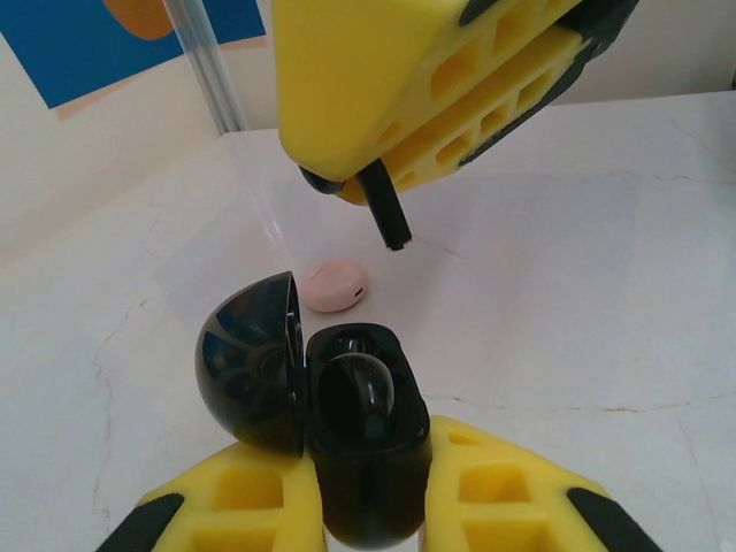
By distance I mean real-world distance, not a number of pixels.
Tell me how far it is between the point at column 446, row 189 and the point at column 344, row 64. Somewhere around 36.9 cm.
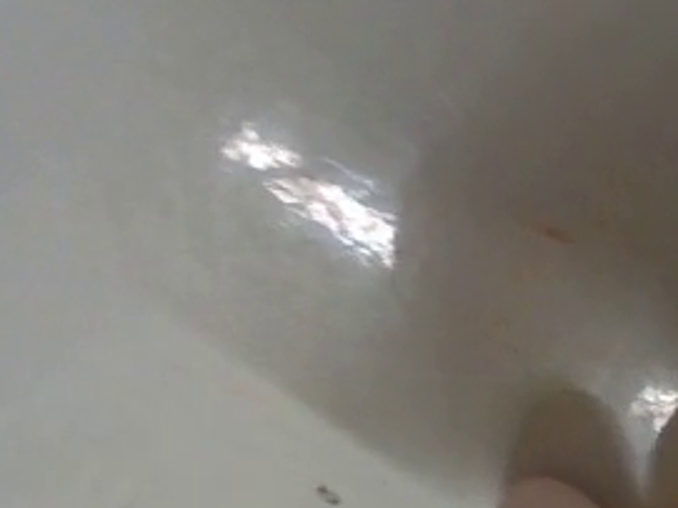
Tell me how far it is between the point at column 256, row 213 and the point at column 549, row 156. Somewhere around 3.0 cm.
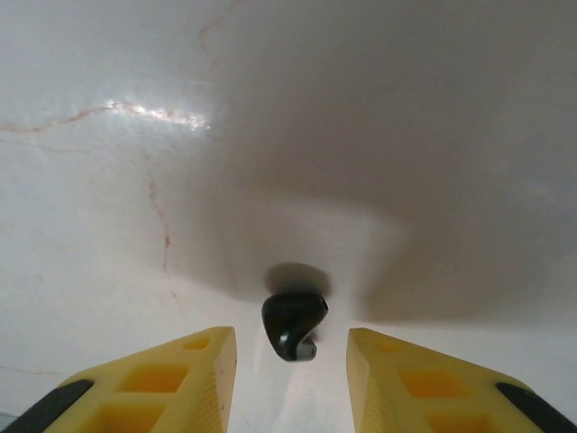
Tell me how far it is between the point at column 384, row 392 and the point at column 102, row 96. Somewhere around 7.4 cm.
